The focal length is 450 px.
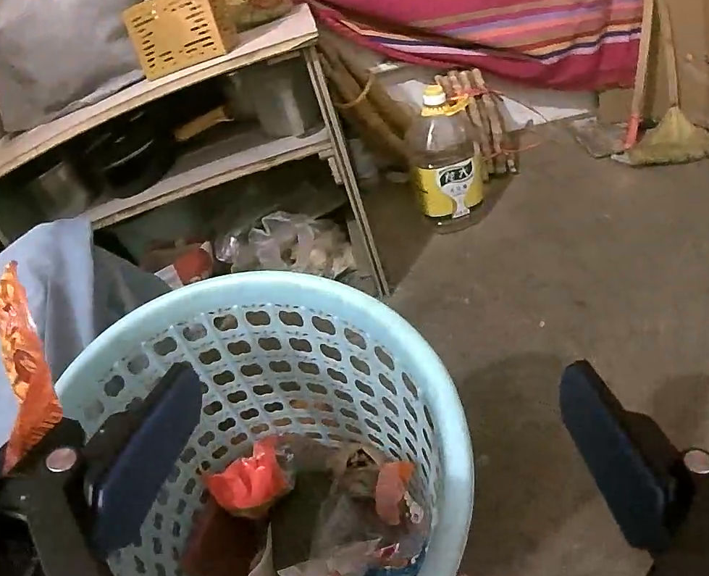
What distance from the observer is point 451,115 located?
2.905 feet

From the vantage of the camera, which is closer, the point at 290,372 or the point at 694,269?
the point at 290,372

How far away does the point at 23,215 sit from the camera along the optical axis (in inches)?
31.02

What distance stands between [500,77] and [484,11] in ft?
0.738

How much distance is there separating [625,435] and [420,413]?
159 millimetres

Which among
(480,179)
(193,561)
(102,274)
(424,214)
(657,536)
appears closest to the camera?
(657,536)

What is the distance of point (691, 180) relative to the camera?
954 millimetres

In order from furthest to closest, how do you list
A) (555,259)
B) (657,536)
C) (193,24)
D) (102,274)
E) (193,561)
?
(555,259), (193,24), (102,274), (193,561), (657,536)

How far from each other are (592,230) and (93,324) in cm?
100.0

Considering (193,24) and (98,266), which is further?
(193,24)

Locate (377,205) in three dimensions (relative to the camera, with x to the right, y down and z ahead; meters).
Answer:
(0.062, -0.221, 1.190)

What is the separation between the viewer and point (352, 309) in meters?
0.248

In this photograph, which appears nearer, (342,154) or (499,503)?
(499,503)

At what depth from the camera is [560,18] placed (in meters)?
0.939

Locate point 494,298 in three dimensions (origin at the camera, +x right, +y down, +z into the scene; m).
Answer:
(0.287, 0.024, 0.890)

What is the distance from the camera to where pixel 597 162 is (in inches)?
43.69

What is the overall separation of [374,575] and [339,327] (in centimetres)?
21.1

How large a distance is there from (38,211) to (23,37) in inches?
15.52

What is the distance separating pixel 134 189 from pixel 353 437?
0.692 m

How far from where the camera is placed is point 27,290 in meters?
0.380

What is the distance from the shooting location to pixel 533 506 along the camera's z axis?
59.3 centimetres

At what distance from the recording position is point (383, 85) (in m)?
1.067

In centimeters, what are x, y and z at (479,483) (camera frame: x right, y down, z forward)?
(19.3, 31.4, 64.5)
